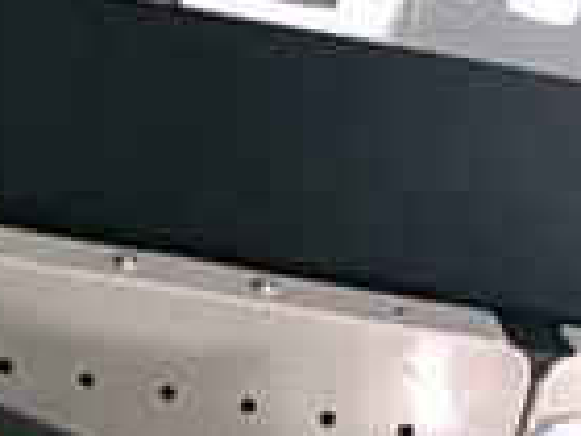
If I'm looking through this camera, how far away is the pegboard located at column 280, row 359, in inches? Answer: 12.5
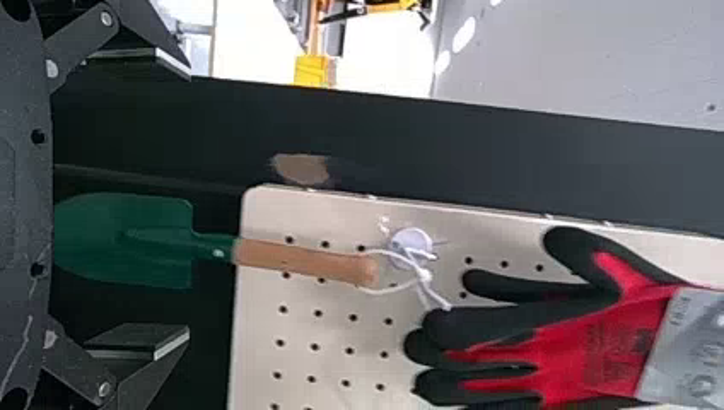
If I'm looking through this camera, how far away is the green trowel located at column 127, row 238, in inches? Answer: 9.6
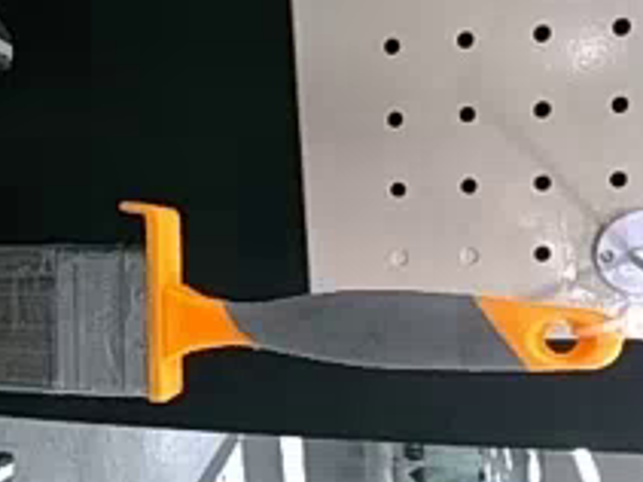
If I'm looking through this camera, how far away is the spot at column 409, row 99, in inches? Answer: 11.4
